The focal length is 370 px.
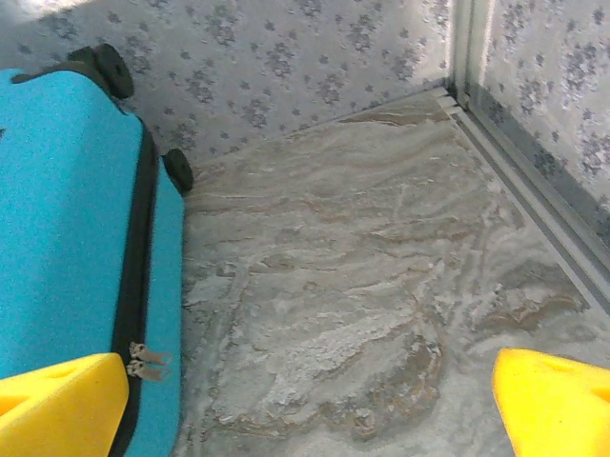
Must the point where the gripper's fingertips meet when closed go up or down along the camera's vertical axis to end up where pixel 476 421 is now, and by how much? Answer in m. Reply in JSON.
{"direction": "down", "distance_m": 0.112}

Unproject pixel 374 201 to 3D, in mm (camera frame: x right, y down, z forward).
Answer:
(80, -33, 442)

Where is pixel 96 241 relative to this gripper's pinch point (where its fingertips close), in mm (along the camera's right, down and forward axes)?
(-153, -26, 175)

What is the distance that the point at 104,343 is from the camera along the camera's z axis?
245 mm

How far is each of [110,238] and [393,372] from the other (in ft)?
0.839

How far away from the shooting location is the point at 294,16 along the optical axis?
469mm

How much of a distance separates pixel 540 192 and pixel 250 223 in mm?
333

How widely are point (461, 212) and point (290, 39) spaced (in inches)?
12.30

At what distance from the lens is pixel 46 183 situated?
9.93 inches

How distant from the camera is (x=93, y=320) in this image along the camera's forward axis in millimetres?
242

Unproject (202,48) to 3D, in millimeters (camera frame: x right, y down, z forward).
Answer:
(-134, -233, 476)

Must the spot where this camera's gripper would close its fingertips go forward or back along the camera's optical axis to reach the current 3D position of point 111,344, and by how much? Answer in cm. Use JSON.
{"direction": "forward", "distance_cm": 15.6}

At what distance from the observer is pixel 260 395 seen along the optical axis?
33.2 centimetres

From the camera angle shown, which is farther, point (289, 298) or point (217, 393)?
point (289, 298)

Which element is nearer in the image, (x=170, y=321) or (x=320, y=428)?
(x=320, y=428)

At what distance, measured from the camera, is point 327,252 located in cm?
41.2

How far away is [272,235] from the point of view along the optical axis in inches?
17.54

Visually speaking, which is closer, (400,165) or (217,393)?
(217,393)

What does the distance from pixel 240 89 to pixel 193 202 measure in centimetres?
17.4

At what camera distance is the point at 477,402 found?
0.289m

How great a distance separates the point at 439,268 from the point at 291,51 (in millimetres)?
343

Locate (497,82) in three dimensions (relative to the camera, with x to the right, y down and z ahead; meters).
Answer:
(0.261, -0.201, 0.505)

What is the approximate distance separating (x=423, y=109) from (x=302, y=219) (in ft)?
0.808

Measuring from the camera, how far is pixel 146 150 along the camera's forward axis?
15.02 inches

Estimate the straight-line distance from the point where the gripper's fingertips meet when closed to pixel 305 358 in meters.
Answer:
0.264

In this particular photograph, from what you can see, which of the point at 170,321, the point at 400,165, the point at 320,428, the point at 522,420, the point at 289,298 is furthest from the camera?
the point at 400,165

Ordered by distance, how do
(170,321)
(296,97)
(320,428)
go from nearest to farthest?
(320,428), (170,321), (296,97)
